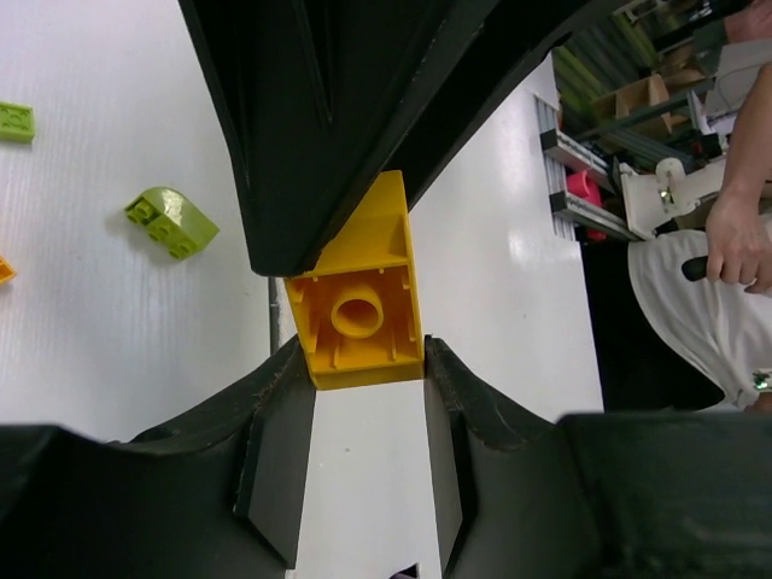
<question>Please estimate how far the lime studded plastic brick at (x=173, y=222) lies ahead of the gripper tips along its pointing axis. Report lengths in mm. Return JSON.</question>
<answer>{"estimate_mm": 134}</answer>
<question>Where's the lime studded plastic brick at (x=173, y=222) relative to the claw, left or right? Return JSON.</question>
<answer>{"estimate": "left"}</answer>
